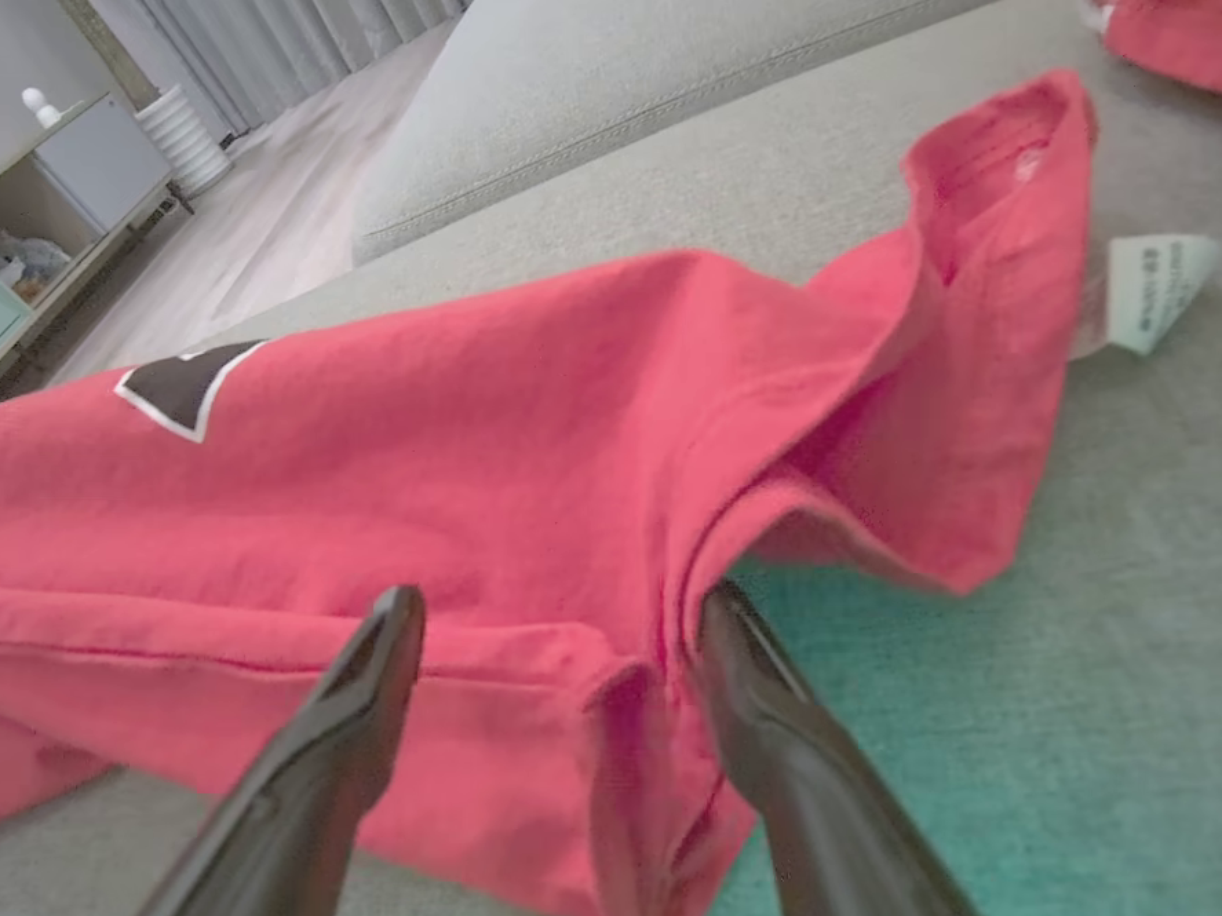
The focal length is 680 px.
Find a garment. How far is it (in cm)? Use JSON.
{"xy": [112, 553], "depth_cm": 17.3}
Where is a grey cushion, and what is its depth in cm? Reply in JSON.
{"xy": [565, 77], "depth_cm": 49.8}
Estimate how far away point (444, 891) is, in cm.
13.7
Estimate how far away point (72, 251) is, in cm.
232.1
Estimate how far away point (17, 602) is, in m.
0.164
